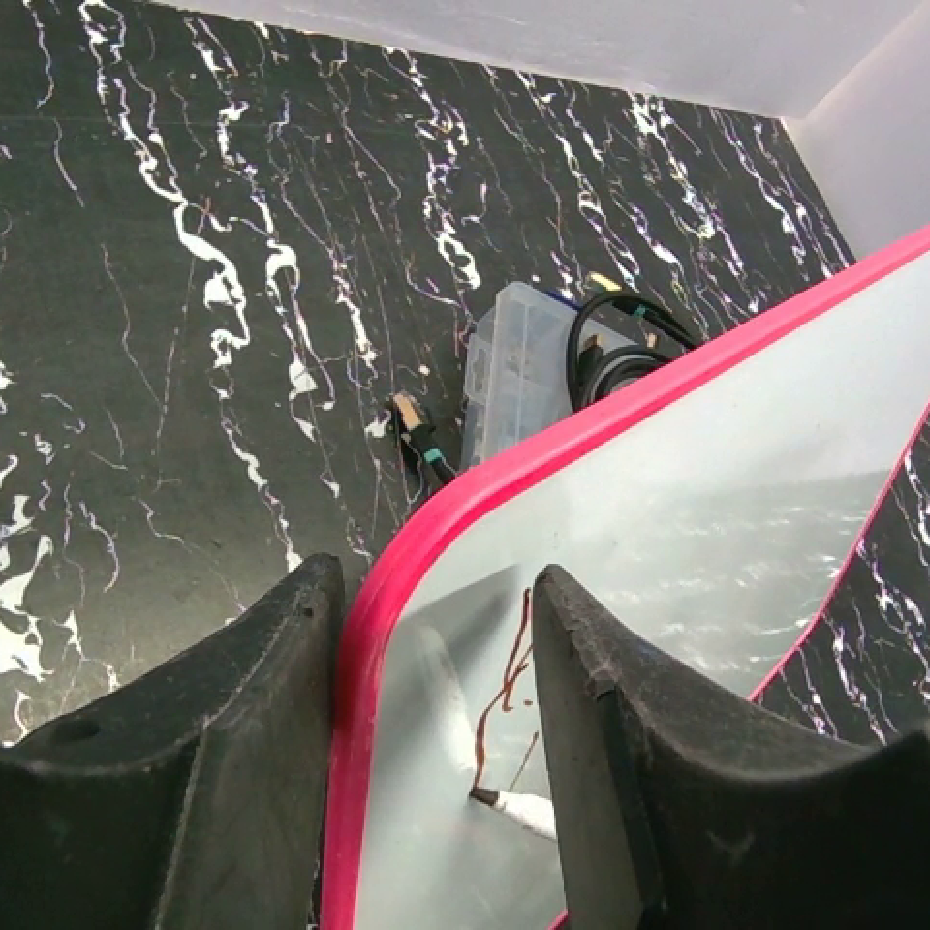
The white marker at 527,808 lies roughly 10.2 cm from the fingertips.
